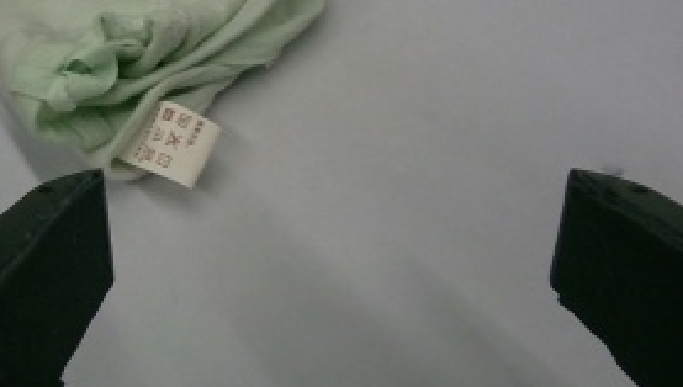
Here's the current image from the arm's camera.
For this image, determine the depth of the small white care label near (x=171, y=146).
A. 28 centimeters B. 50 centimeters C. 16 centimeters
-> C. 16 centimeters
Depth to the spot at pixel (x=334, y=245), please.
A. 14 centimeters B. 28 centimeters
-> A. 14 centimeters
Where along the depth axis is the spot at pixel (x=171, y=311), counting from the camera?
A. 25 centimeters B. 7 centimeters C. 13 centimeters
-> C. 13 centimeters
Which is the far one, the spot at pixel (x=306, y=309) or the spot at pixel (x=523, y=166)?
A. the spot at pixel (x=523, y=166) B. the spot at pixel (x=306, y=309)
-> A. the spot at pixel (x=523, y=166)
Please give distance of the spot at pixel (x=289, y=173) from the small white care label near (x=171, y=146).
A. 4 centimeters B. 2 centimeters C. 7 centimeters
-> A. 4 centimeters
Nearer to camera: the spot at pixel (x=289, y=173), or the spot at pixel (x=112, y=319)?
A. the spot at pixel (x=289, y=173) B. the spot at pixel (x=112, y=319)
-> B. the spot at pixel (x=112, y=319)
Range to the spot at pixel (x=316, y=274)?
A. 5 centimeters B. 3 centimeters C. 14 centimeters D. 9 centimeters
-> C. 14 centimeters
